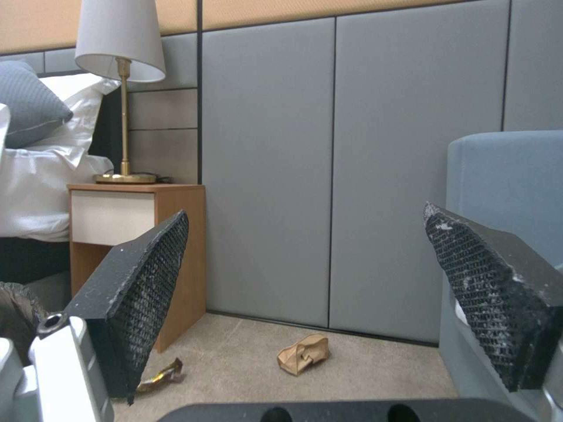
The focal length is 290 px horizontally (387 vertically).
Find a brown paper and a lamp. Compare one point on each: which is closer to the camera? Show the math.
Brown paper: at (309, 350), depth ≈ 96.6 cm
Lamp: at (118, 43), depth ≈ 87.8 cm
Comparison: 87.8 < 96.6
Closer to the camera: lamp
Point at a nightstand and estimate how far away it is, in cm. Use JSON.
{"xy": [110, 214], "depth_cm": 88.5}
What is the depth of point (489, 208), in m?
0.688
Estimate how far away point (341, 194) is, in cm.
94.3
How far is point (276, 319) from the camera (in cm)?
114.2
